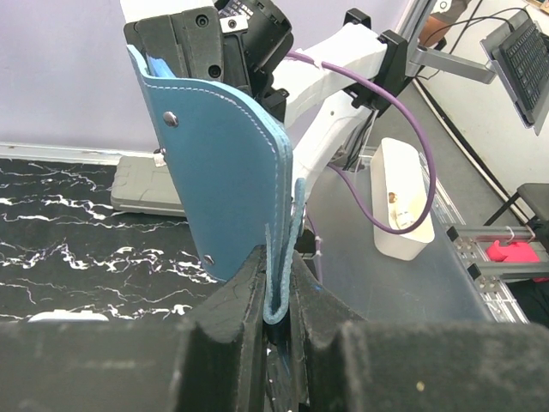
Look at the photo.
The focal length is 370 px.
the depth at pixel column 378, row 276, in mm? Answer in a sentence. Relative to the camera, pixel column 378, row 276 sits at a depth of 761 mm.
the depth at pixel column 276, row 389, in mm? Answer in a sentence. Relative to the camera, pixel column 276, row 389 sits at a depth of 582 mm.
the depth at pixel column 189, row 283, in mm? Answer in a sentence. Relative to the camera, pixel column 189, row 283 sits at a depth of 648 mm.
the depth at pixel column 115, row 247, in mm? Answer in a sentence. Relative to the camera, pixel column 115, row 247 sits at a depth of 659 mm.
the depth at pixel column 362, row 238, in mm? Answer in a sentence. Relative to the camera, pixel column 362, row 238 sits at a depth of 825 mm.
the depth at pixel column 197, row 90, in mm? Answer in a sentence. Relative to the camera, pixel column 197, row 90 sits at a depth of 127 mm.
